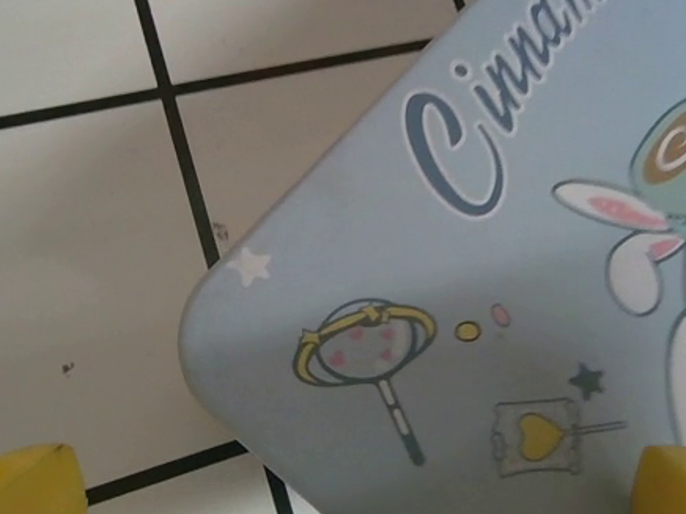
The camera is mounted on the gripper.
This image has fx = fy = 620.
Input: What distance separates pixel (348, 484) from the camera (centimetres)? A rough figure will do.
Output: Pixel (348, 484) sits about 9 cm away.
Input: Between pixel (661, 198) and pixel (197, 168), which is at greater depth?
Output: Looks like pixel (197, 168).
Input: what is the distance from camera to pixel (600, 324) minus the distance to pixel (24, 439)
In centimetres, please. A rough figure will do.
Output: Roughly -5 cm.
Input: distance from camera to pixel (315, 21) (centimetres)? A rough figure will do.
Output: That's 19 cm.
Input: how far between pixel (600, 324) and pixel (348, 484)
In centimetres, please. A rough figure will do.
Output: Around 5 cm.
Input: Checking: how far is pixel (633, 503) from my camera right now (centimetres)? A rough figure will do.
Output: Around 10 cm.
